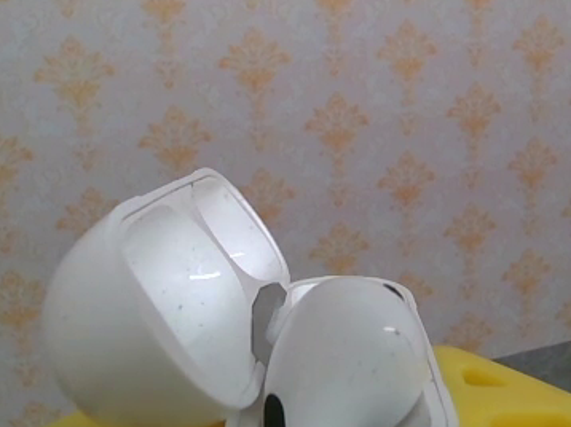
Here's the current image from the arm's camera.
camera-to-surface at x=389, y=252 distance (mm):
626
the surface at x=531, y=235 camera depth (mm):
662
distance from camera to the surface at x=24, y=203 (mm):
527
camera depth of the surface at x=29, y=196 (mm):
527
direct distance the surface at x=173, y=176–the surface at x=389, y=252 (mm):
226
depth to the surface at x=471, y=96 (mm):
590
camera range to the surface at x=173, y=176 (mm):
549
